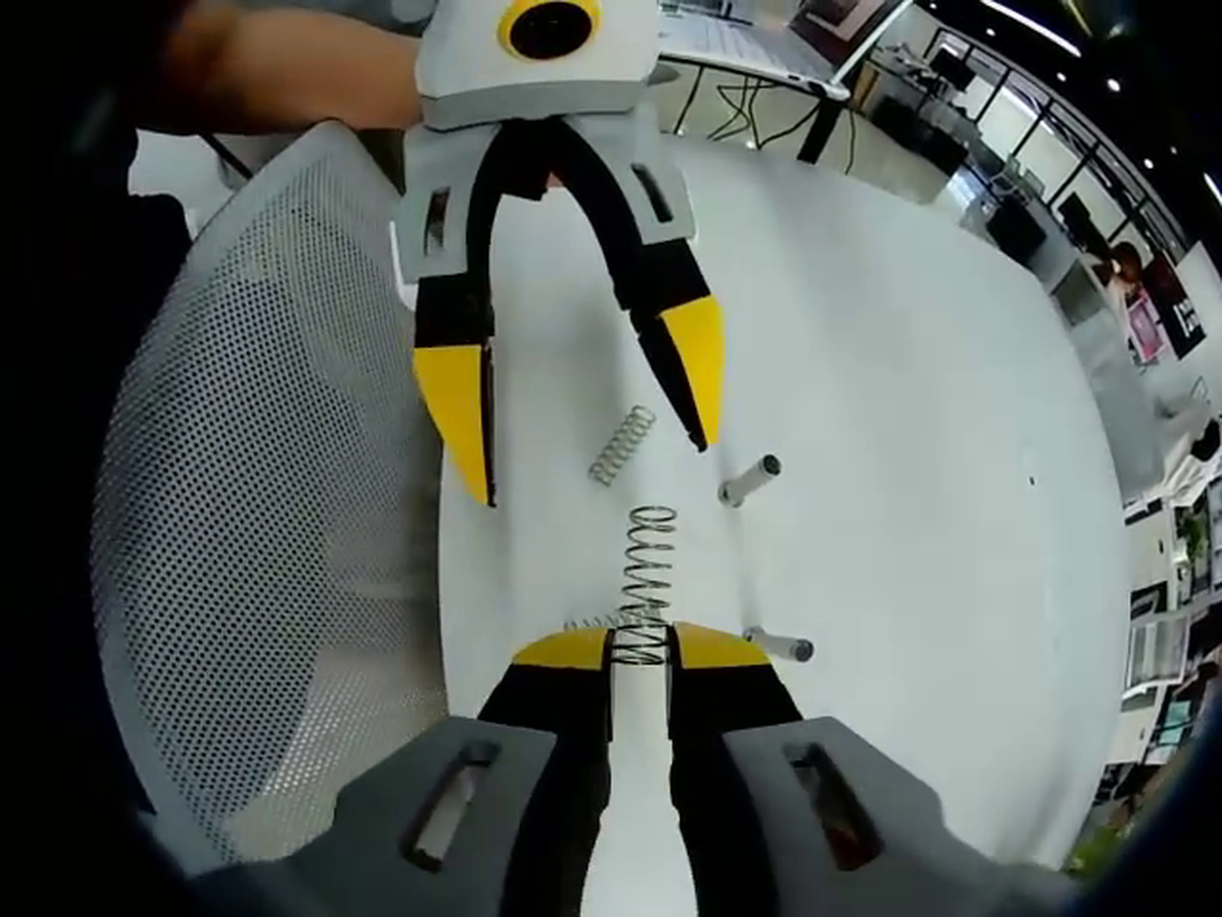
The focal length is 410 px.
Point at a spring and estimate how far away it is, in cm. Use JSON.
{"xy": [631, 434], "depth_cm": 24.4}
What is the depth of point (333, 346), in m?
0.184
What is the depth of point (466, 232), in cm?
9.8
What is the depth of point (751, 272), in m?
0.317
